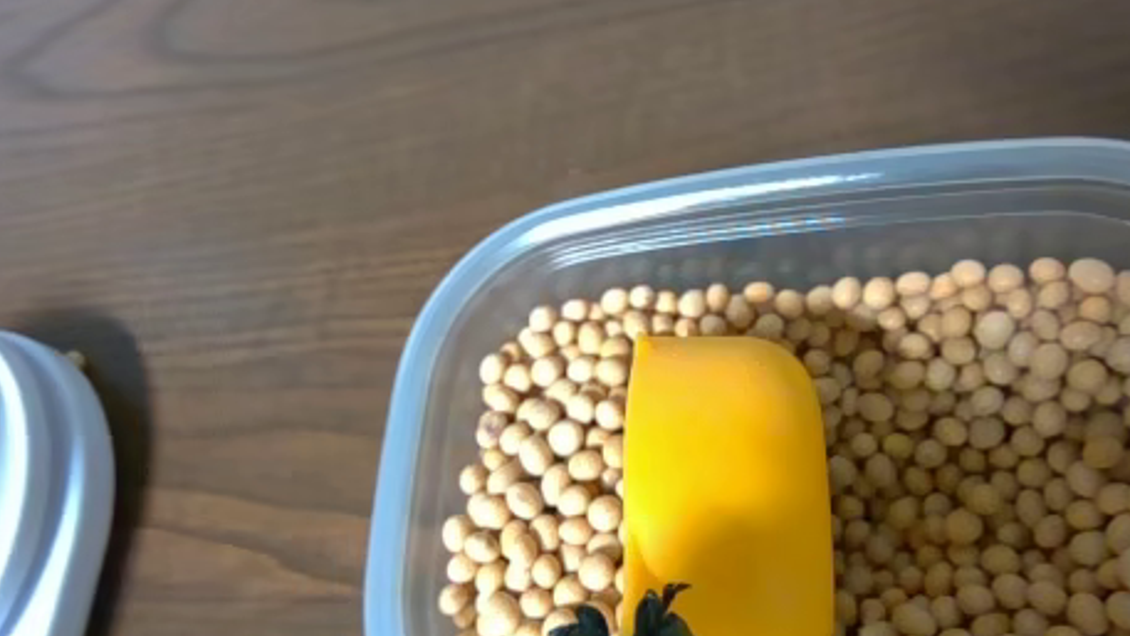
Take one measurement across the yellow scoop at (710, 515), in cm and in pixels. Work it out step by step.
True span ≈ 3.4 cm
Edges: (626, 515), (829, 515)
Apparent span = 829 - 626 = 203 px
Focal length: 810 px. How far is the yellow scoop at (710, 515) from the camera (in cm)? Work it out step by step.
Distance from the camera = focal length × true span / apparent span = 810 × 3.4 / 203 = 13.6 cm
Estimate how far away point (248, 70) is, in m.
0.330
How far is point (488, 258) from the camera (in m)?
0.167
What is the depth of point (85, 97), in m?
0.363
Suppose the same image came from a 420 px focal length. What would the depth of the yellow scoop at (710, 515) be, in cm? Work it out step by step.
Distance from the camera = focal length × true span / apparent span = 420 × 3.4 / 203 = 7.0 cm
